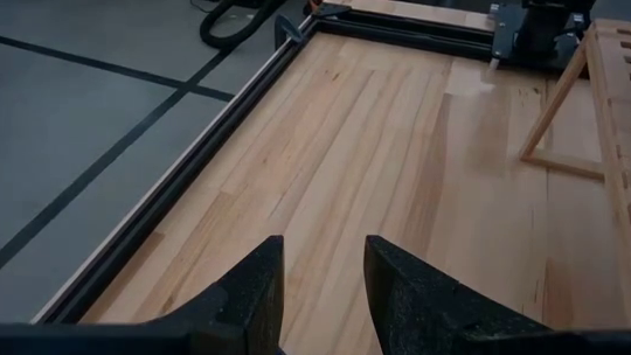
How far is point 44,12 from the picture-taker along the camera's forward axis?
2.85m

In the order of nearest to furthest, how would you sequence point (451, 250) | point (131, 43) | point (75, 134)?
point (451, 250), point (75, 134), point (131, 43)

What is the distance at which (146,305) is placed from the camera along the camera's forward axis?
0.34 meters

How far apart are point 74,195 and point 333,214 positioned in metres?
1.56

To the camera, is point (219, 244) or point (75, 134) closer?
point (219, 244)

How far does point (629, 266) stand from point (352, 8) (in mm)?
675

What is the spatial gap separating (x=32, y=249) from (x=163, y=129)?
79.5 cm

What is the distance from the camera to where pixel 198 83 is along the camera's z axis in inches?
86.10

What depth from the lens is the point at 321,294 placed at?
1.161 feet

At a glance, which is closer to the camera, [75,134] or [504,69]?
[504,69]

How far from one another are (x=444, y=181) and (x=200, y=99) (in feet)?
6.07

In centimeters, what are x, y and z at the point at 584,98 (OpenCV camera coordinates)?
(39.8, -11.6, 58.0)

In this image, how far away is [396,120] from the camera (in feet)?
1.76

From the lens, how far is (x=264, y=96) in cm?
57.6

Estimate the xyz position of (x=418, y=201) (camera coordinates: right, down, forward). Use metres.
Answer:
(0.117, 0.028, 0.436)

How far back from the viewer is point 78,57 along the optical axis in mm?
2389

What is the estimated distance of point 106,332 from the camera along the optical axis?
0.113ft

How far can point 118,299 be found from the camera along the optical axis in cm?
34.5

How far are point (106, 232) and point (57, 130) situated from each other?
0.82m

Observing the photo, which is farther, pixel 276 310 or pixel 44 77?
pixel 44 77

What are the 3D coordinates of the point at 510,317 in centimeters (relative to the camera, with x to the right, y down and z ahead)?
(3.2, 2.3, 6.3)

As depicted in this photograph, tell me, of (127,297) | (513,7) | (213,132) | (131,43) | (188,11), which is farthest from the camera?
(188,11)

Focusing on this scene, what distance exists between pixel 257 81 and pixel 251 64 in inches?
73.65
